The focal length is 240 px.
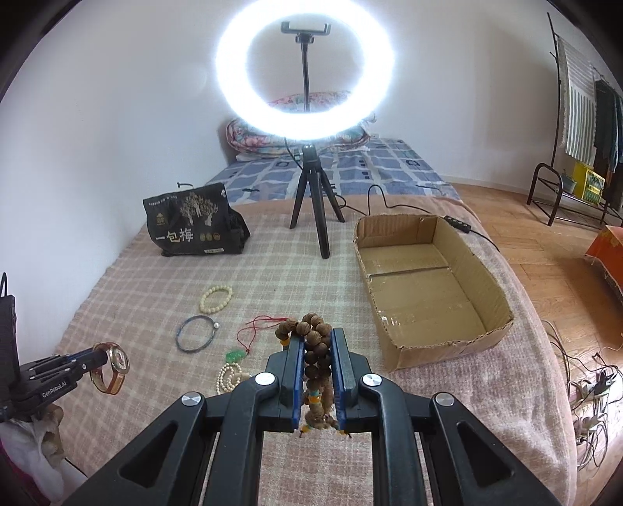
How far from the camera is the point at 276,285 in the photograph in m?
0.392

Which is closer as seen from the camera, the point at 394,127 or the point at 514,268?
the point at 514,268

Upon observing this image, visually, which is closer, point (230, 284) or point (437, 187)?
point (230, 284)

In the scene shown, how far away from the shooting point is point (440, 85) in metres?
1.088

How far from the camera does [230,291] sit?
386mm

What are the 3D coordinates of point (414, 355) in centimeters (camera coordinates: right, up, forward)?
(10.1, -8.5, 21.4)

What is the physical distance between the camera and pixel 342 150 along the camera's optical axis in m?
1.093

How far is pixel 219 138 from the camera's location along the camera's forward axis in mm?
1057

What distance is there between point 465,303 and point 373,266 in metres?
0.164

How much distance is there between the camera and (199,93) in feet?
2.620

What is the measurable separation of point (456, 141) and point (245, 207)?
63.25 inches

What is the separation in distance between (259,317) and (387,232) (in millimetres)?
270

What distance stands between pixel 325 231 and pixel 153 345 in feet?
1.188

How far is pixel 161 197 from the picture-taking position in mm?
423

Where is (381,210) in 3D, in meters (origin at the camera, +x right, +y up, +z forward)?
(0.164, 0.144, 0.552)

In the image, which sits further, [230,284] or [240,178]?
[240,178]

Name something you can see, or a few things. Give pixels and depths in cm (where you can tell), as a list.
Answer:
- brown wooden bead string (317, 350)
- open cardboard box (428, 280): 35.4 cm
- tripod (317, 200): 41.7 cm

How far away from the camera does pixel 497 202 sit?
1.271m
